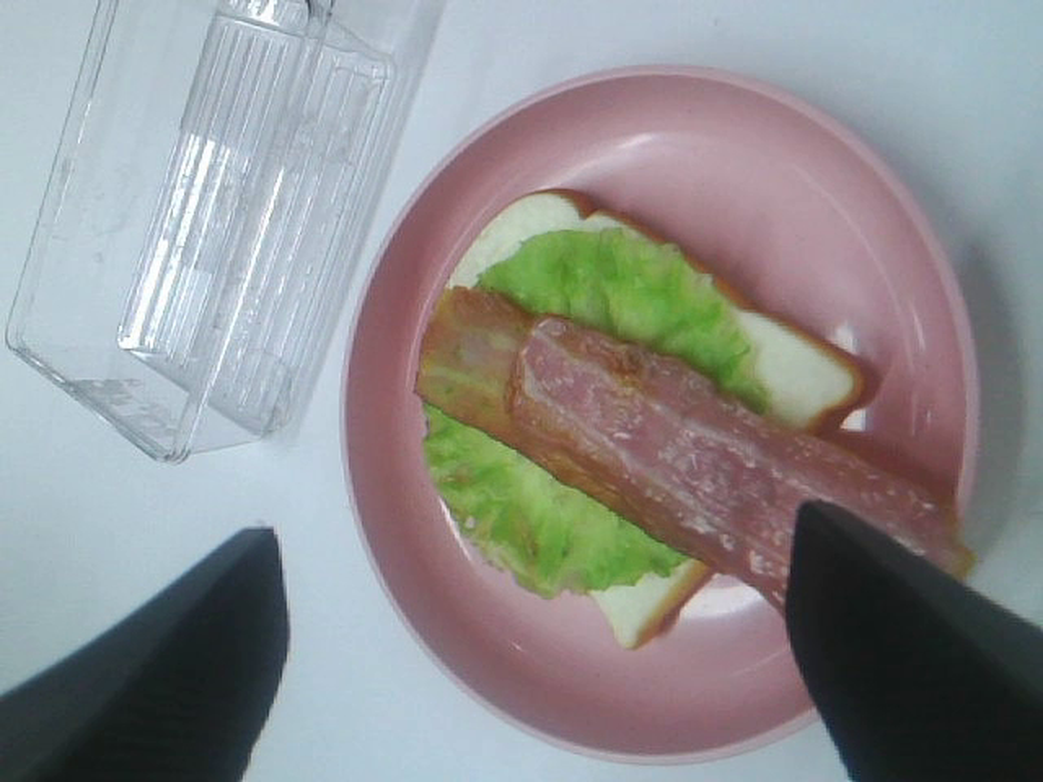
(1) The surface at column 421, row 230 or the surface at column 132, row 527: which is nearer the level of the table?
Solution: the surface at column 132, row 527
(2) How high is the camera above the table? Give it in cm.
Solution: approximately 25.9 centimeters
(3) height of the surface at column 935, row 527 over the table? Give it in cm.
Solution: approximately 3.8 centimeters
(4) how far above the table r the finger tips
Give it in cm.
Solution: approximately 15.3 centimeters
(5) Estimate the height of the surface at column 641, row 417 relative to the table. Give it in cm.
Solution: approximately 3.1 centimeters
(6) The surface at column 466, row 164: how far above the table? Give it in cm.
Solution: approximately 2.9 centimeters
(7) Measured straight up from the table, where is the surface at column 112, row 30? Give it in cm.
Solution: approximately 3.2 centimeters
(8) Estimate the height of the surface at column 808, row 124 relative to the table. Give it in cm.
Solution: approximately 3.1 centimeters
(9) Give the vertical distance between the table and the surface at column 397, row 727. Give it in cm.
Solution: approximately 0.0 centimeters
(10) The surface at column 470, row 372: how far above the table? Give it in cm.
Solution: approximately 3.2 centimeters
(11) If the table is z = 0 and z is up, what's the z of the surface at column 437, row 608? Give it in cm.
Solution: approximately 2.2 centimeters
